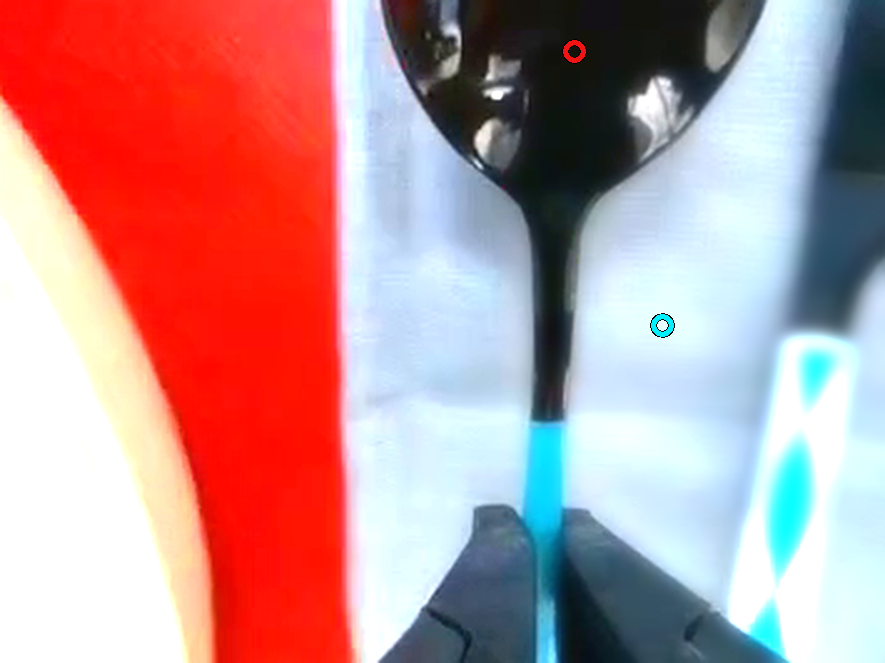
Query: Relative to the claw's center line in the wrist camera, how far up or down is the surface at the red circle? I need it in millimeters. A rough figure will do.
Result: up 60 millimeters
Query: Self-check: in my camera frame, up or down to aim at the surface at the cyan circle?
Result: up
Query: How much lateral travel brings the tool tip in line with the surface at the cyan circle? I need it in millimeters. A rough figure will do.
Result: right 13 millimeters
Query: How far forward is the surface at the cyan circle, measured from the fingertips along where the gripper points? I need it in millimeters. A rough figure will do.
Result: 6 millimeters
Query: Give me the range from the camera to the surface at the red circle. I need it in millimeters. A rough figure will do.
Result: 79 millimeters
